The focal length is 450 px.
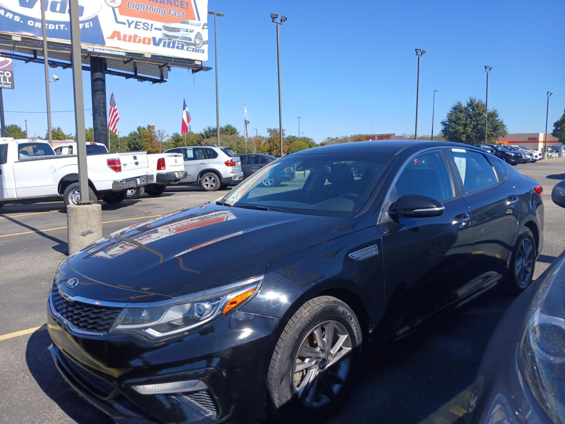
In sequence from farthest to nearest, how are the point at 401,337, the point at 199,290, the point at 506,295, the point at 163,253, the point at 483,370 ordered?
the point at 506,295, the point at 401,337, the point at 163,253, the point at 199,290, the point at 483,370

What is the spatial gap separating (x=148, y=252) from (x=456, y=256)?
7.64 feet

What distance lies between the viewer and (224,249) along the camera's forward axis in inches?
102

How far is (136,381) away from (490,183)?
142 inches

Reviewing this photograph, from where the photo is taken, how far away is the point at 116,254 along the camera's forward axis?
282 centimetres

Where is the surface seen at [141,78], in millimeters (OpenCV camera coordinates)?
(-8406, -7960, 27062)

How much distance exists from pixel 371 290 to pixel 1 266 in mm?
5668

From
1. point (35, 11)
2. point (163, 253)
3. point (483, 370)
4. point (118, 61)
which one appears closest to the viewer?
point (483, 370)

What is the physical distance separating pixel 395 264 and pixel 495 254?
1.55 m

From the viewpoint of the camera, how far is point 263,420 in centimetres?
232

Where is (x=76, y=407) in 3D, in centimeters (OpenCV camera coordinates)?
(-129, 122, 283)

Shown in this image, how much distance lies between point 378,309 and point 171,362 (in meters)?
1.39

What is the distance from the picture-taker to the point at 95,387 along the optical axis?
2.32 m

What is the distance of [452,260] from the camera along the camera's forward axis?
352 cm

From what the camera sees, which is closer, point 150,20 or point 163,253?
point 163,253

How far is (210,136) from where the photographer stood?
62.1 metres

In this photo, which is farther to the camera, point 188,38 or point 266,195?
point 188,38

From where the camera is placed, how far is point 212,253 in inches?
101

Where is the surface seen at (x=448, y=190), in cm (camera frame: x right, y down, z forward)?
(138, -18, 376)

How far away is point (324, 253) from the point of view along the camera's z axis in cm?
261

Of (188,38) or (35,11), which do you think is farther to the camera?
(188,38)

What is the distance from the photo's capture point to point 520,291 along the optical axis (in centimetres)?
461

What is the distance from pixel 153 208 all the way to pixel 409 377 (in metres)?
9.95
